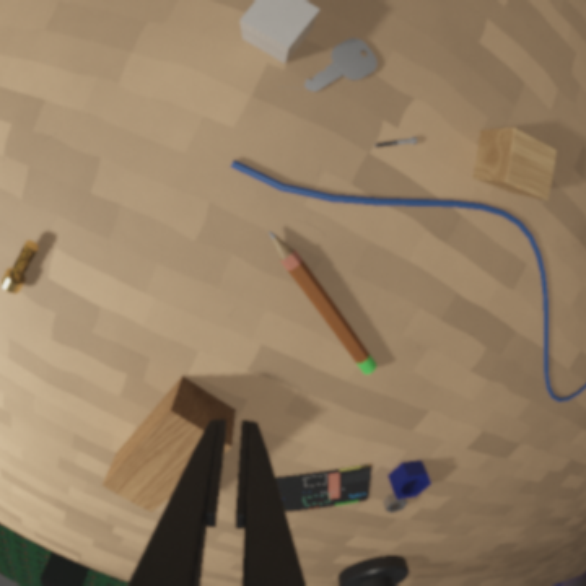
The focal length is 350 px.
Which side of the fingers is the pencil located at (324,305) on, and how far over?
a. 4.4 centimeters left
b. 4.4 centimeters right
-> b
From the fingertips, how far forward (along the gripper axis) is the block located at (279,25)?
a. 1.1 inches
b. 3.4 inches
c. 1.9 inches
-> b
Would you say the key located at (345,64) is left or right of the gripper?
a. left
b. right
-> b
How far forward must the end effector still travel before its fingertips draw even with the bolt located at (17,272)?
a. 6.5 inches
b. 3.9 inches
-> b
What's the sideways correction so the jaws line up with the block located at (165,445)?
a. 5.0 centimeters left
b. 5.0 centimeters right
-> a
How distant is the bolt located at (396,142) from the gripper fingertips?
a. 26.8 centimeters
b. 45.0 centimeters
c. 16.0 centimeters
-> c
